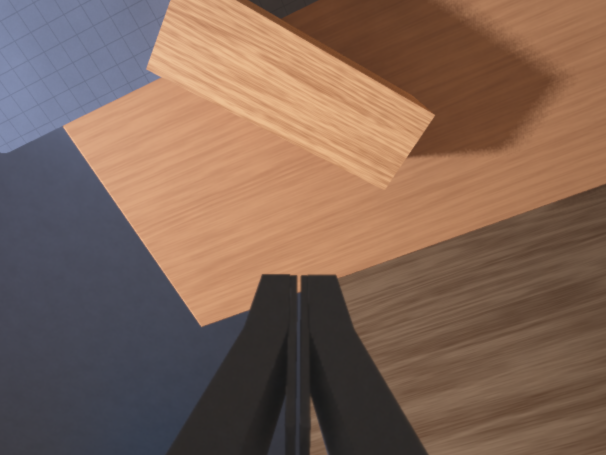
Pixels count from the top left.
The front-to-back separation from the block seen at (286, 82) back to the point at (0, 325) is 1243 millimetres.
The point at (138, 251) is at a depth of 1356 millimetres.
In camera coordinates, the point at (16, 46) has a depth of 273 millimetres.
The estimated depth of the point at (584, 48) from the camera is 284 millimetres.
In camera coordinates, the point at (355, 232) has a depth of 345 millimetres.
